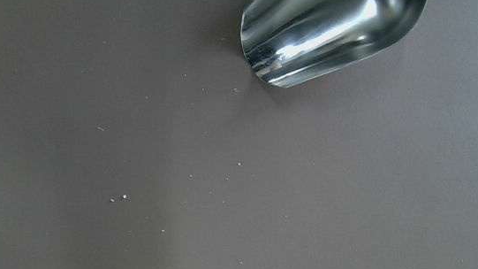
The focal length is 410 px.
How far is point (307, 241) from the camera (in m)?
0.365
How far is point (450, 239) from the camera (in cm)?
36.9
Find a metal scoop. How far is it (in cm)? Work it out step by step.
Location: (333, 23)
Opposite edges: (240, 31), (409, 31)
Size in the image = 409 - 240 = 169 px
Actual size: about 13.2 cm
Distance from the camera = focal length * actual size / size in the image = 410 * 13.2 / 169 = 32.0 cm
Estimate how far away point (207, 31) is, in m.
0.345
